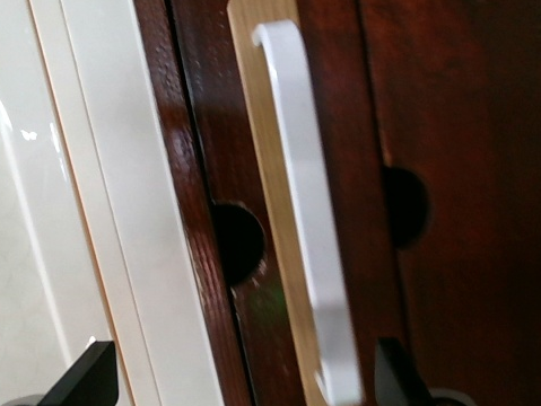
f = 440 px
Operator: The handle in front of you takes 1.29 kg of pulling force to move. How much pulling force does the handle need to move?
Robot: 1.29 kg of force
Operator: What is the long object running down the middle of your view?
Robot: It is a white bar handle mounted on a strip of light-coloured wood.
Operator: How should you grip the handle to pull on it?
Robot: Close your fingers around the middle of the bar, with one on each side, and pull steadily away from the wood behind it.
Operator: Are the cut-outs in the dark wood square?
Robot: No, the cut-outs in the dark wood are rounded.
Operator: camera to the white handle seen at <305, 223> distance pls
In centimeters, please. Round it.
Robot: 17 centimeters.
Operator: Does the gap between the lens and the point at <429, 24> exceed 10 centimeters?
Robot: Yes
